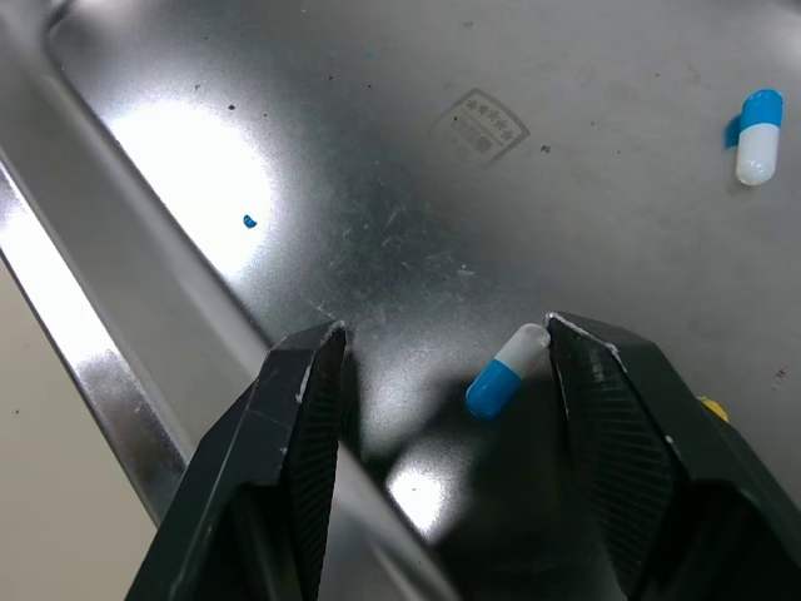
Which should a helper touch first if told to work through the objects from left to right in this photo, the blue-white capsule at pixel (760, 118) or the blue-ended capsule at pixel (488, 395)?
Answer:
the blue-ended capsule
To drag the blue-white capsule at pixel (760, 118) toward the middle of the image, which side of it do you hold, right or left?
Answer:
left
